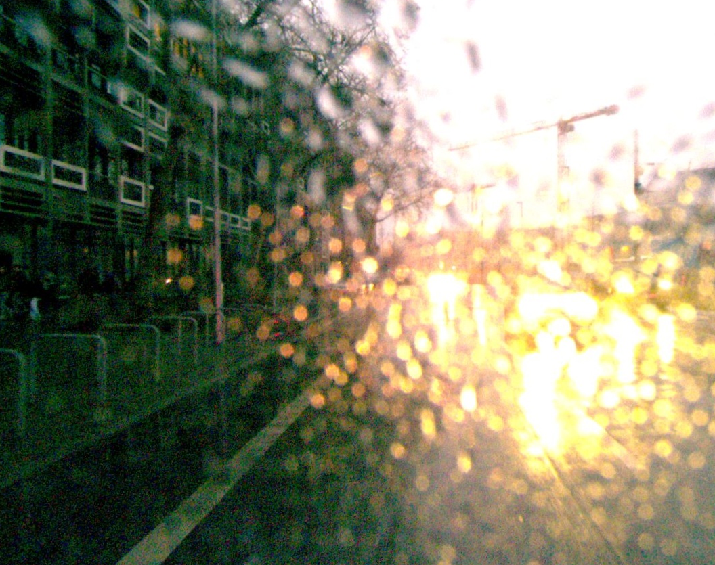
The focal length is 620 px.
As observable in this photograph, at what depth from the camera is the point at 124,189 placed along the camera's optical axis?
27661 mm

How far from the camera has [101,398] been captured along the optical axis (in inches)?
312

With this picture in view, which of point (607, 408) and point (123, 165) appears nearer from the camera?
point (607, 408)

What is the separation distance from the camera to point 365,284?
41.1m

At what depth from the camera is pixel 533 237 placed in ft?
194

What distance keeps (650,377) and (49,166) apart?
20.6 meters

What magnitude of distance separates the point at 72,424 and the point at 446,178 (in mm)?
53238

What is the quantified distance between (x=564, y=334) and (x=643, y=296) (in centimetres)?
949

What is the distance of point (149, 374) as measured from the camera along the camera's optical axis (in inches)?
440

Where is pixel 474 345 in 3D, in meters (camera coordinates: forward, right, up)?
(13.39, 2.72, -1.40)

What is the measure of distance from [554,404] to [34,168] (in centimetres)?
2194

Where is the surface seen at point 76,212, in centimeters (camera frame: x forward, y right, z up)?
(2617, -1069, 274)

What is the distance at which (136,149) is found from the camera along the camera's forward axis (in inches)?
1134

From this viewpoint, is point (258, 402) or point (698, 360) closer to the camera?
point (258, 402)

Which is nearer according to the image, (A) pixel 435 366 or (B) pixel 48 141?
(A) pixel 435 366

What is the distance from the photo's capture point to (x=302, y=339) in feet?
54.2

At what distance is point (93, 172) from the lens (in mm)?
27519

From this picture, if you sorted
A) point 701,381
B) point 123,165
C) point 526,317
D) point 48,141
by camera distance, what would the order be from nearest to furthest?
point 701,381, point 526,317, point 48,141, point 123,165

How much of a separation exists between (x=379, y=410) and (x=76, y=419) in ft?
11.9

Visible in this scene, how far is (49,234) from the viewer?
25.8m

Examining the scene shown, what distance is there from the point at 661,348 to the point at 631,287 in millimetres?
10575

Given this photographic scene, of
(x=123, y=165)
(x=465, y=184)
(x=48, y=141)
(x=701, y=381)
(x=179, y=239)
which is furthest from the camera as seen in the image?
(x=465, y=184)

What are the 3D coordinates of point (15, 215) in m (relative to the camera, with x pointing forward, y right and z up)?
(20.69, -10.18, 2.05)
